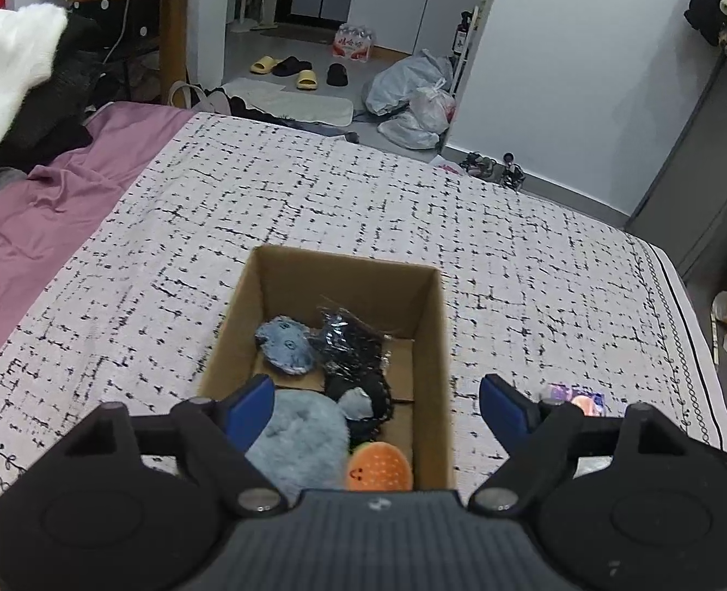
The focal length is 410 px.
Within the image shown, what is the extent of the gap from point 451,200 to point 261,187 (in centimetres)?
28.0

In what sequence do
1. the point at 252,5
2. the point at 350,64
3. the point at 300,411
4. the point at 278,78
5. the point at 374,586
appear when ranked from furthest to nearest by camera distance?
the point at 252,5
the point at 350,64
the point at 278,78
the point at 300,411
the point at 374,586

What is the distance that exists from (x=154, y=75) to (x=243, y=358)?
62.60 inches

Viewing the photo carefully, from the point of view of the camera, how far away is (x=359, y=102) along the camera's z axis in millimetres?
1798

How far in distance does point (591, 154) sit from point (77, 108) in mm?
1686

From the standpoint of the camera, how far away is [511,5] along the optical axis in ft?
3.486

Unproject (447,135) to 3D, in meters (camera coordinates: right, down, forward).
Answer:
(0.342, -0.654, 1.544)

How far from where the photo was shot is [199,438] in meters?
0.079

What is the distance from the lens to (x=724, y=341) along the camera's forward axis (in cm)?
54.3

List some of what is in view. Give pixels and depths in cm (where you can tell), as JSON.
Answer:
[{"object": "pink sheet", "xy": [30, 226], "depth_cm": 41.0}, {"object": "orange burger-like toy", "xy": [379, 471], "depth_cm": 26.1}, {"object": "denim-blue plush", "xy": [286, 343], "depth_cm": 33.7}, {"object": "open cardboard box", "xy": [433, 335]}, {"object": "light blue plush", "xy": [300, 438], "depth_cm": 23.0}]

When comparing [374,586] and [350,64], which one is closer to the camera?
[374,586]

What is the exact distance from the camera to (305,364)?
0.335 metres

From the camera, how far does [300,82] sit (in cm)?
180.4

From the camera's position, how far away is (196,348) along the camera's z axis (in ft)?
1.150

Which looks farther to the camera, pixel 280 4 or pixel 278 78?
pixel 280 4

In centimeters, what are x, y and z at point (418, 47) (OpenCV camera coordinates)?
(34.7, -161.0, 227.1)

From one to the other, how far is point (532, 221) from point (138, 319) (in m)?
0.553

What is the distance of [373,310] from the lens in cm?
35.4
